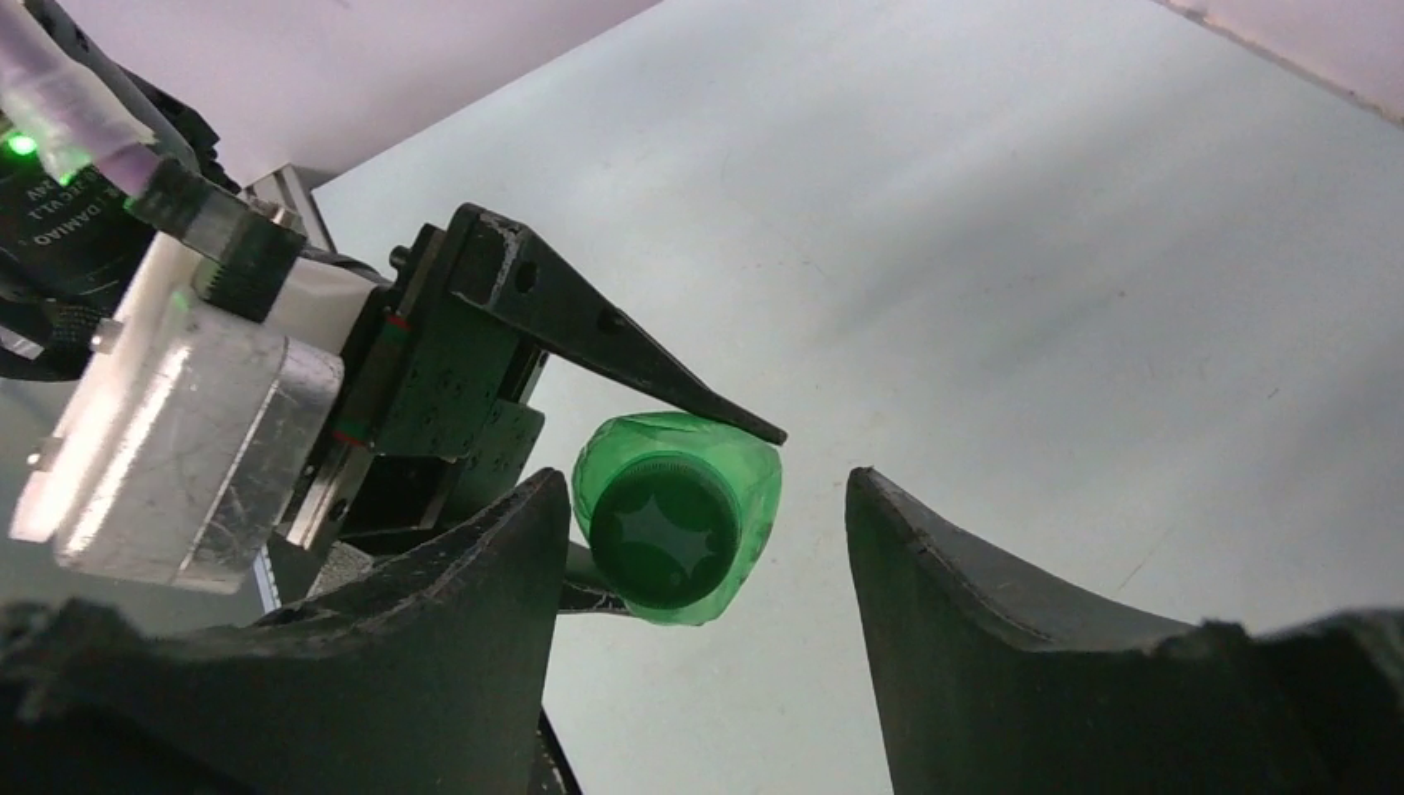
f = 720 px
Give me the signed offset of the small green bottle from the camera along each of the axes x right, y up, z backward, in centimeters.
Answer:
(-0.7, -1.6, -14.1)
